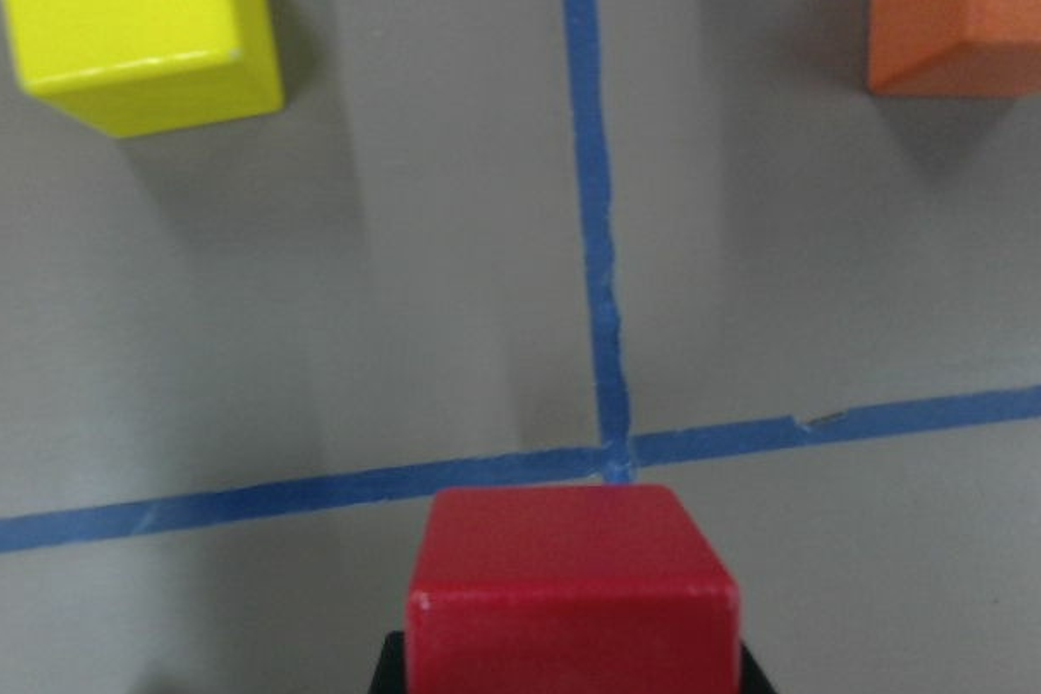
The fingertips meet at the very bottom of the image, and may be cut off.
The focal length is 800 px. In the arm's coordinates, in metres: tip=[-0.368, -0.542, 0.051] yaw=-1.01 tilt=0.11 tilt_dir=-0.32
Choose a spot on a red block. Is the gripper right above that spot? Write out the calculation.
Red block: pixel (572, 614)
Where the gripper would land: (557, 671)
Gap right in the image ≈ -0.002 m
Gap up in the image ≈ 0.024 m
Image right, in the arm's axes = (cos(yaw), sin(yaw)) = (cos(-1.01), sin(-1.01)) = (0.532, -0.847)
Image up, in the arm's axes = (-sin(yaw), cos(yaw)) = (0.847, 0.532)
Move = gap right × image right + gap up × image up = -0.002 × (0.532, -0.847) + 0.024 × (0.847, 0.532) = (0.019, 0.014) m
New position = tip + move = (-0.368, -0.542) + (0.019, 0.014) = (-0.349, -0.528) m
Length of the move = √(0.019² + 0.014²) = 0.024 m
Lined up (within 0.02 m)? 0.024 ≥ 0.02, so no
